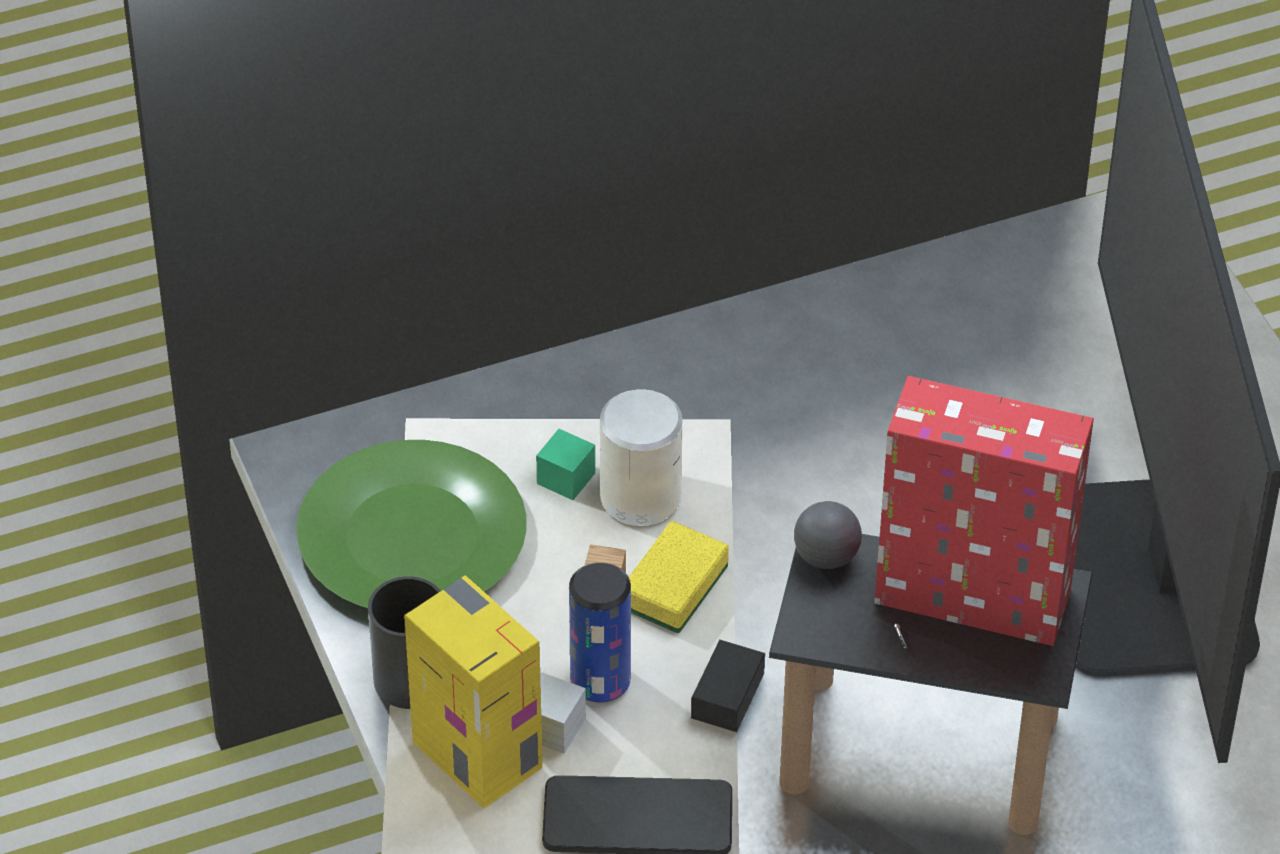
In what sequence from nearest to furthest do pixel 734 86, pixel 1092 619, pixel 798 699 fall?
pixel 798 699
pixel 1092 619
pixel 734 86

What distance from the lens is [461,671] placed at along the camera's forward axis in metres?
3.186

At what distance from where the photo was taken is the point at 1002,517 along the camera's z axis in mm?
3086

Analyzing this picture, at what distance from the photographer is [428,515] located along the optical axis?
351.7 cm

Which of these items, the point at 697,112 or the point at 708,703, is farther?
the point at 697,112

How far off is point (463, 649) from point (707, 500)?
1.366 ft

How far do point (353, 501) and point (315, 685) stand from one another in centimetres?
67.1

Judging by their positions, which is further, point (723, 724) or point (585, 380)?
point (585, 380)

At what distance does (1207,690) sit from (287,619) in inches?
46.80

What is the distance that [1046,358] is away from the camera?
3659mm

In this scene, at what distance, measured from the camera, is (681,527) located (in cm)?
347.4

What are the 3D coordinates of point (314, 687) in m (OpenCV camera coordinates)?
(-0.349, 0.280, 4.158)

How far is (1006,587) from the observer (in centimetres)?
314.6

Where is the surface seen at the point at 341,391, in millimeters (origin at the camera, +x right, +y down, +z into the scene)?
(-296, -35, 3843)

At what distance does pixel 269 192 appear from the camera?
142.23 inches

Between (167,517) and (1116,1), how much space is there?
1453mm

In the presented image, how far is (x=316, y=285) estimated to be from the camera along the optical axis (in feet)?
12.217
